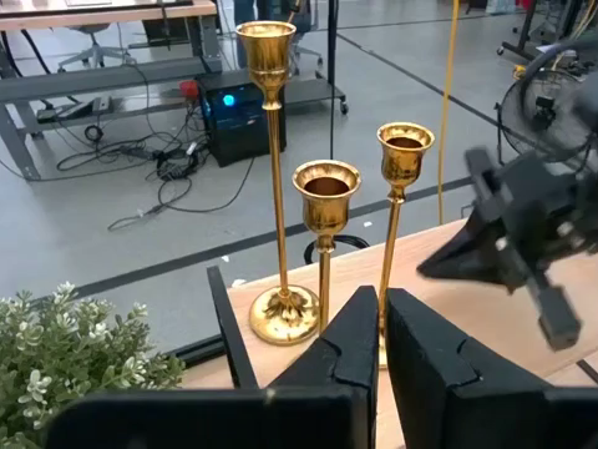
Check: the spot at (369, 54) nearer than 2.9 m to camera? no
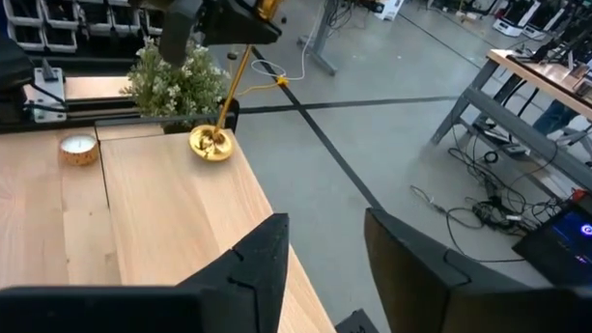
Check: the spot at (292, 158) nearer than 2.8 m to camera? yes
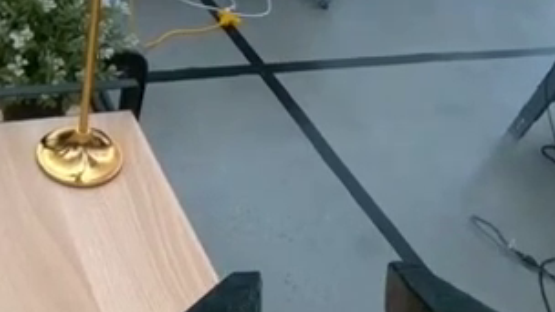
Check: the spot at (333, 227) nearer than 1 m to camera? no
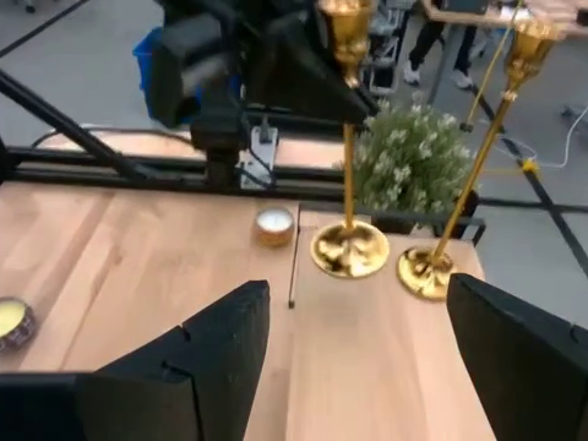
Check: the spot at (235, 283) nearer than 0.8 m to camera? yes
